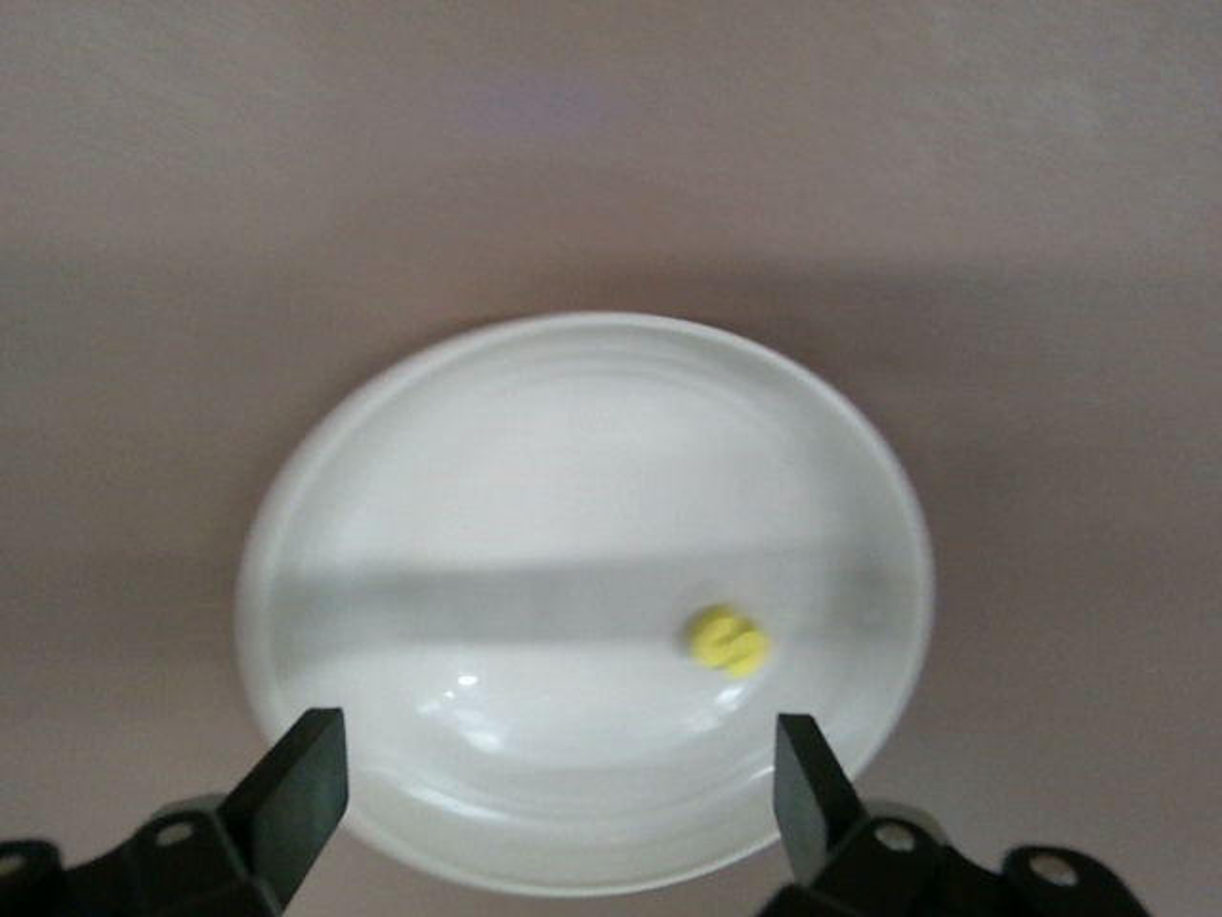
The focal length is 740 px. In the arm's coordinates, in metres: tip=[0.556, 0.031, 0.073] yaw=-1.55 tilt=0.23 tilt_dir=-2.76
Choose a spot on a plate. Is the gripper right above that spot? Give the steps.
Plate: pixel (485, 558)
Going straight down, the gripper lands at: (559, 580)
Offset right in the picture ≈ -0.022 m
Offset up in the picture ≈ 0.008 m
Picture right, in the arm's axes = (cos(yaw), sin(yaw)) = (cos(-1.55), sin(-1.55)) = (0.021, -1.000)
Picture up, in the arm's axes = (-sin(yaw), cos(yaw)) = (1.000, 0.021)
Move = offset right × picture right + offset up × picture up = -0.022 × (0.021, -1.000) + 0.008 × (1.000, 0.021) = (0.008, 0.022) m
Goal = tip + move = (0.556, 0.031) + (0.008, 0.022) = (0.564, 0.053) m
Distance to move = √(0.008² + 0.022²) = 0.023 m
Lined up (within 0.02 m)? 0.023 ≥ 0.02, so no
